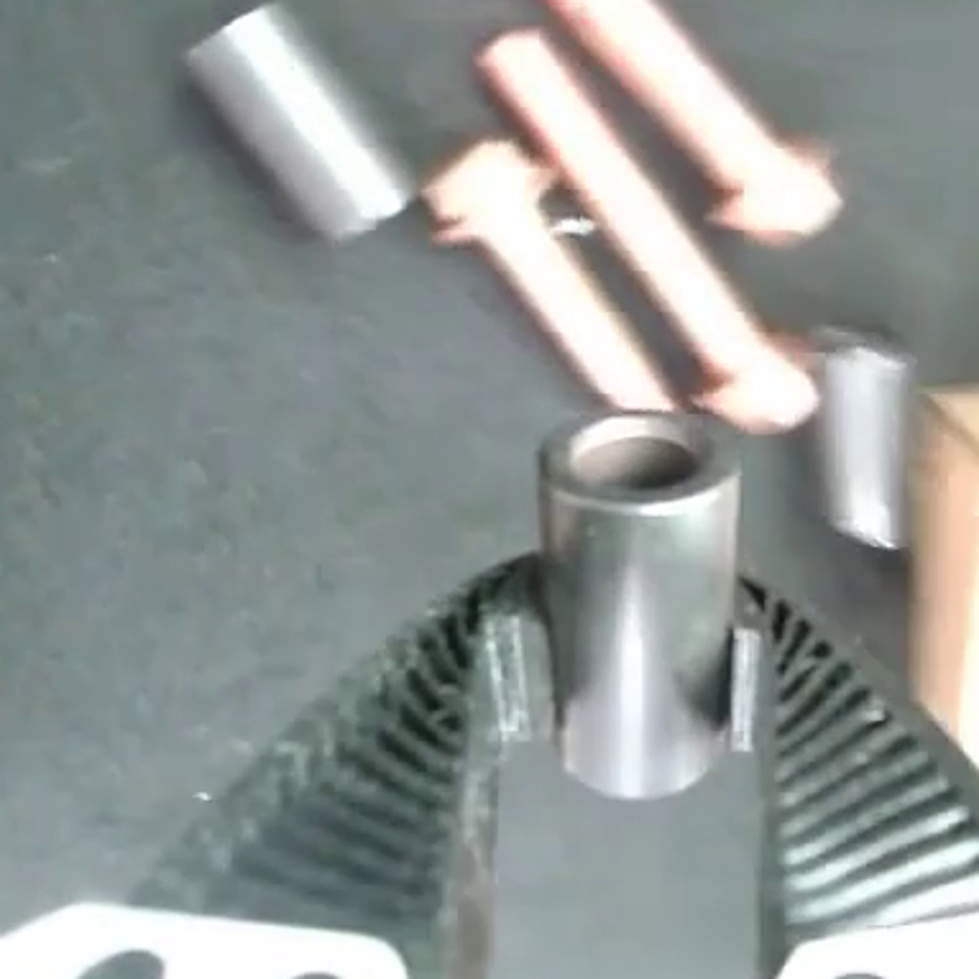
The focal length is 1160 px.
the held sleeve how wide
Maybe 1.9 centimetres.
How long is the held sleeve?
I'd put the held sleeve at 4.1 centimetres.
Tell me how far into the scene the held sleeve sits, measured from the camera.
Estimated at 10.9 centimetres.
